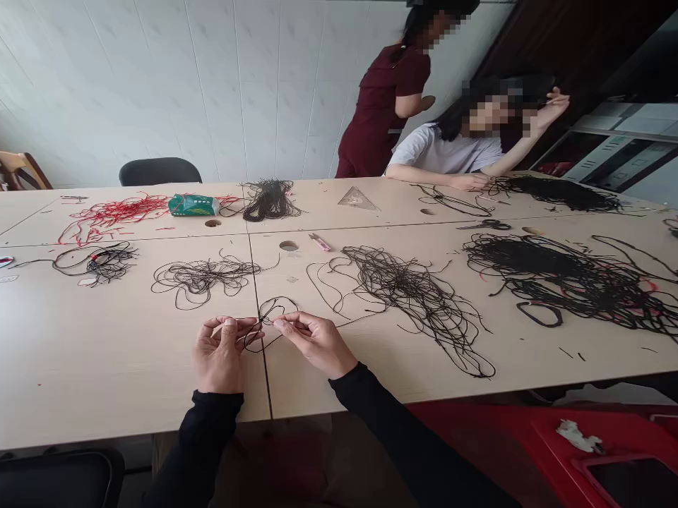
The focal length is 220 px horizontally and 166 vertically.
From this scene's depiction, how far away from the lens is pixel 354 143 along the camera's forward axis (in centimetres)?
146.5

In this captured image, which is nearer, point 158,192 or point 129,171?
point 158,192

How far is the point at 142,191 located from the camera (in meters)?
0.70

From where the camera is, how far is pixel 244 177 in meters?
1.83

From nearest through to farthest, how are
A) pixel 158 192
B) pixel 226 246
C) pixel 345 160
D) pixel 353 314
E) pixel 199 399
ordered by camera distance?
pixel 199 399 < pixel 353 314 < pixel 226 246 < pixel 158 192 < pixel 345 160

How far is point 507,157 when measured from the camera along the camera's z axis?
122.6 centimetres

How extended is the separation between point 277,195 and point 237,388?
786mm

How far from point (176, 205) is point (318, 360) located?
2.152ft

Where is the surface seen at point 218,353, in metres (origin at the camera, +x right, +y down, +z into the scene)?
(-0.148, 0.168, 0.248)

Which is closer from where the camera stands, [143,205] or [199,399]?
[199,399]

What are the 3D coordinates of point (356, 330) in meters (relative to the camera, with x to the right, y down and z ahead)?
(0.024, 0.170, 0.402)

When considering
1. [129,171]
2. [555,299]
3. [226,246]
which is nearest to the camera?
[226,246]

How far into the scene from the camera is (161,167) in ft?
3.42

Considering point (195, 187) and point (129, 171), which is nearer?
point (195, 187)

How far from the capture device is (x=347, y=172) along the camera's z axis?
172.3 cm

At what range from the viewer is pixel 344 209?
31.52 inches

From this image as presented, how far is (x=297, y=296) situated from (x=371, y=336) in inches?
5.90

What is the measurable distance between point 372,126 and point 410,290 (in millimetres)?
1297

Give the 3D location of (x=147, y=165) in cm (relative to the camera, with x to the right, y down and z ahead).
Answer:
(-105.6, -67.7, 100.0)

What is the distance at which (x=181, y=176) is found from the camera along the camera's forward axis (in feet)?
3.63

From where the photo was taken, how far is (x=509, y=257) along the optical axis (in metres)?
0.69

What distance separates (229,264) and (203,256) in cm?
7.5

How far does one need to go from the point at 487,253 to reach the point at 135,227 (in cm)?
95.6
